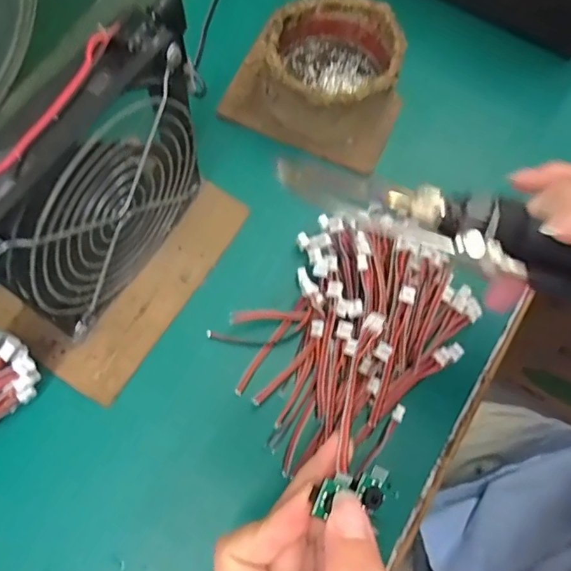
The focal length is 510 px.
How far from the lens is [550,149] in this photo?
418 mm

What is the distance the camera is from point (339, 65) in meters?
0.356

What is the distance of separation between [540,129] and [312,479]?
1.130 ft

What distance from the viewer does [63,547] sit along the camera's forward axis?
242mm

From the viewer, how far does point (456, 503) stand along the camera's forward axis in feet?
1.321

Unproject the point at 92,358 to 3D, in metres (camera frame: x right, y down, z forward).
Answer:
(-0.108, 0.041, 0.275)

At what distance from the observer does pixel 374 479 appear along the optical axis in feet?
0.624

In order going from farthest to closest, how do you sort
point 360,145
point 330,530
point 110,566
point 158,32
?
point 360,145, point 110,566, point 158,32, point 330,530

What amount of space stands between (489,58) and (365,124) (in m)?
0.134

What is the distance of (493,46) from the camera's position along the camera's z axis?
0.386 metres

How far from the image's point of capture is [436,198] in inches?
7.12

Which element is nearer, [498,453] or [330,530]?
[330,530]

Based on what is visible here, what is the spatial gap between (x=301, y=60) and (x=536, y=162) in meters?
0.210

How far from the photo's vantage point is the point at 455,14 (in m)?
0.384

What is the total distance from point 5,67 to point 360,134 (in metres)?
0.228

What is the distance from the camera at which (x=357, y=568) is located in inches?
6.37

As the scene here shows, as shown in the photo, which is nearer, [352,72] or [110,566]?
[110,566]

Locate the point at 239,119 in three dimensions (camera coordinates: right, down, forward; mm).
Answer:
(-31, -108, 337)

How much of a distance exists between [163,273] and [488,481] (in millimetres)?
304

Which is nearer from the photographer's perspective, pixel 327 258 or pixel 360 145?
pixel 327 258

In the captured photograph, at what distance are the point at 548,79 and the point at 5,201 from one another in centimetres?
37.4

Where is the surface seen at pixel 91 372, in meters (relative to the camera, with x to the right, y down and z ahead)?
(-0.107, 0.048, 0.272)

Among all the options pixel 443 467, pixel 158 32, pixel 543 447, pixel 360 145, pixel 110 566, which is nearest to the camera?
pixel 158 32
